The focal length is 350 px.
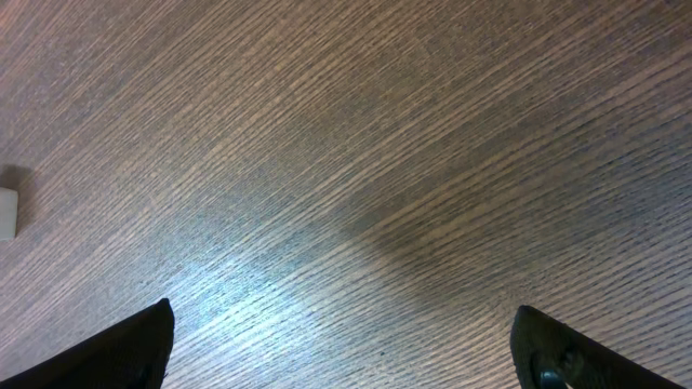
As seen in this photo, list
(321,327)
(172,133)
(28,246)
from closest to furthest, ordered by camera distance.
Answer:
(321,327) < (172,133) < (28,246)

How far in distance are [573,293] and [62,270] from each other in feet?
0.845

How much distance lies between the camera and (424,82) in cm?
14.0

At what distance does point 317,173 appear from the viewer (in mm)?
153

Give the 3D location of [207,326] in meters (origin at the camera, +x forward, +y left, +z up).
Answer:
(0.171, 0.066, -0.065)

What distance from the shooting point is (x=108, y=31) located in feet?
0.627

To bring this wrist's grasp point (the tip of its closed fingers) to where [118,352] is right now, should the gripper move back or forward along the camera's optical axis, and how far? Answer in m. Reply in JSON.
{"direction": "back", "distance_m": 0.023}

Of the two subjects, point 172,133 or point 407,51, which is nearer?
point 407,51

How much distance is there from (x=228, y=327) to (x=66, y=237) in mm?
117

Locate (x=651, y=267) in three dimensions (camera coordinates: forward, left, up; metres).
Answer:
(0.117, -0.104, -0.025)

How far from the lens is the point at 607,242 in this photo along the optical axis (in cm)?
12.1

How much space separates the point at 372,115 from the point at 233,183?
0.239ft

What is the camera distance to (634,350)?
118 mm

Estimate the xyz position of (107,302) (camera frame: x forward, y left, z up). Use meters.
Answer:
(0.191, 0.129, -0.060)

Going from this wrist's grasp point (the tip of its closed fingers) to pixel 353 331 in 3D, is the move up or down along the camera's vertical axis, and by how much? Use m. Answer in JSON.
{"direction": "down", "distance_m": 0.024}

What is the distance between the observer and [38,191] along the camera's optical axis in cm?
20.8

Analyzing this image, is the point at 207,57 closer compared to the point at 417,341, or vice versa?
the point at 417,341

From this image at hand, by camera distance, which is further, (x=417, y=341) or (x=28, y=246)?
(x=28, y=246)

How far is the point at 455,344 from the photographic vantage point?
13.6 cm

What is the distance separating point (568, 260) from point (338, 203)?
0.290ft

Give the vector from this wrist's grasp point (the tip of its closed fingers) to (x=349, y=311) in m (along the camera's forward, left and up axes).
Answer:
(0.054, -0.003, -0.015)

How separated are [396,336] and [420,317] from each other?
13mm

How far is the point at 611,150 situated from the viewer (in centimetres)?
12.0

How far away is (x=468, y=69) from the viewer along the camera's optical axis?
5.30 inches

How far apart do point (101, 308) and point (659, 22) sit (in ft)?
0.916

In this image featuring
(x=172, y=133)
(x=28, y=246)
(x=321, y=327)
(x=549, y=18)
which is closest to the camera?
(x=549, y=18)

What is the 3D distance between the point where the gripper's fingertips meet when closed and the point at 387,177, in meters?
0.067
